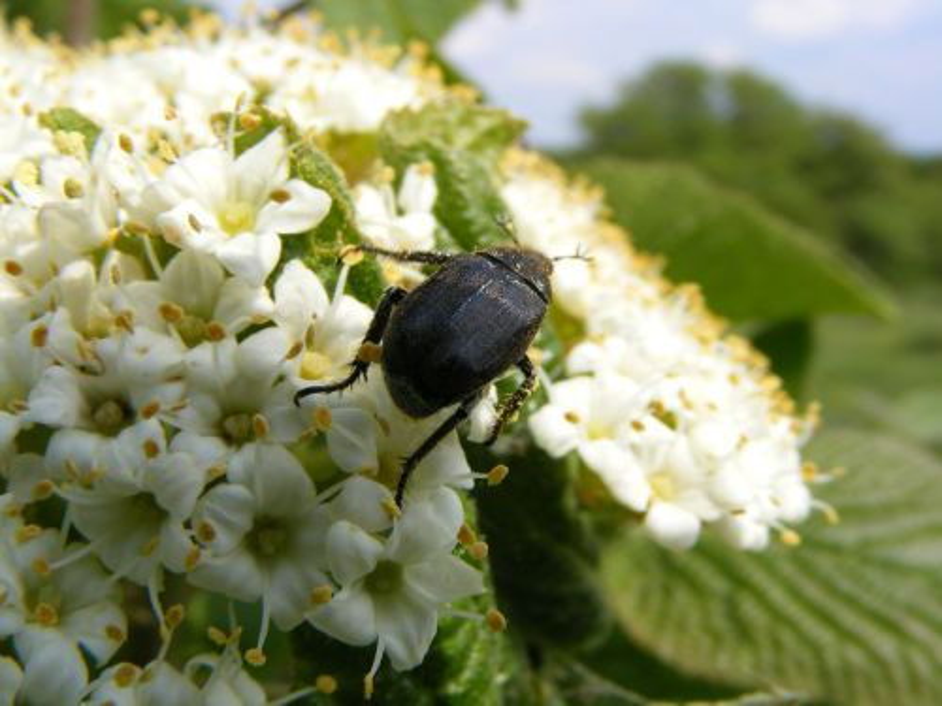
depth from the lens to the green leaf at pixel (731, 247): 4.9 in.
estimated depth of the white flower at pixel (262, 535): 2.9 in.
